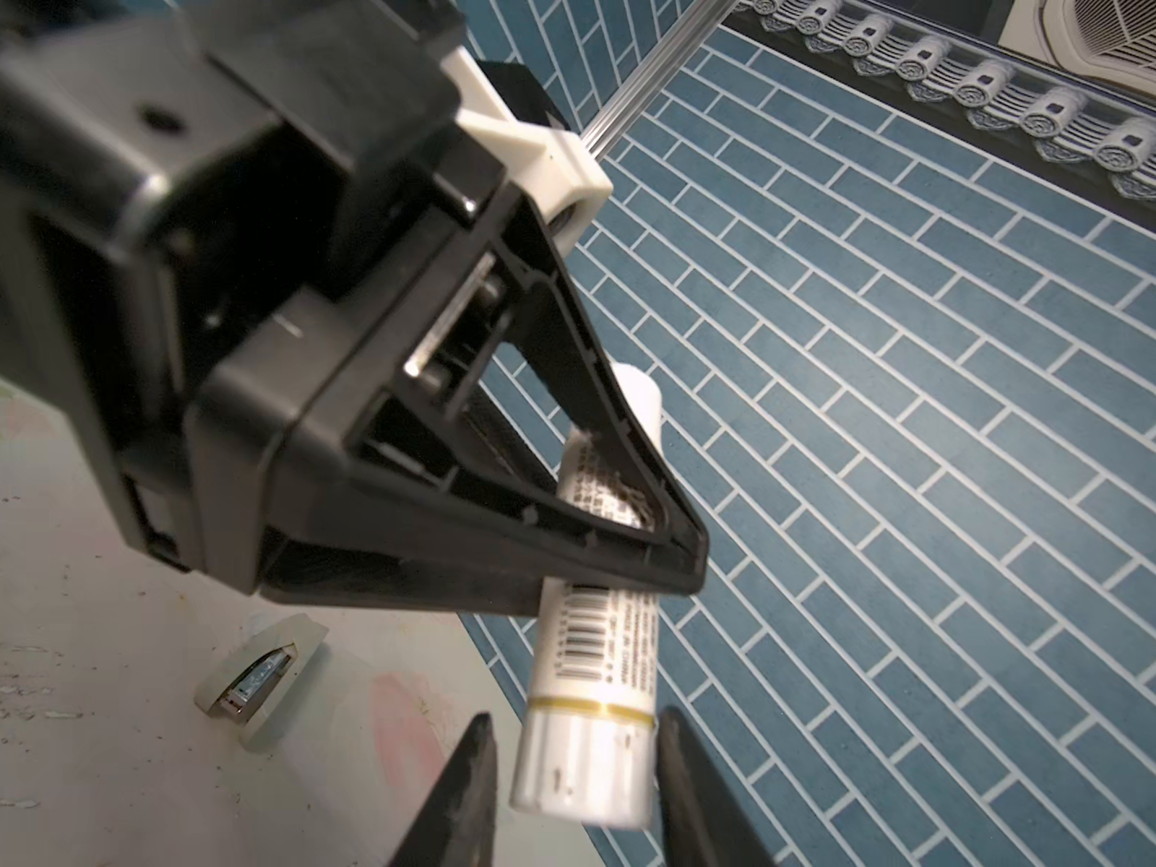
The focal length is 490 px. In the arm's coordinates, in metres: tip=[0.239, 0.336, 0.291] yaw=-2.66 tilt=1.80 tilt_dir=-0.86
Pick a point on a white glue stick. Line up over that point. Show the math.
White glue stick: at (584, 769)
Where the gripper would land: (564, 734)
Offset right in the picture: about 0.001 m
Offset up in the picture: about -0.012 m
Picture right, in the arm's axes = (cos(yaw), sin(yaw)) = (cos(-2.66), sin(-2.66)) = (-0.886, -0.463)
Picture up, in the arm's axes = (-sin(yaw), cos(yaw)) = (0.463, -0.886)
Move = offset right * picture right + offset up * picture up = 0.001 * (-0.886, -0.463) + (-0.012) * (0.463, -0.886) = (-0.006, 0.010) m
Target = tip + move = (0.239, 0.336) + (-0.006, 0.010) = (0.233, 0.346) m
Length of the move = sqrt((-0.006)^2 + 0.010^2) = 0.012 m
Lined up to begin with (within 0.02 m)? 0.012 < 0.02, so yes
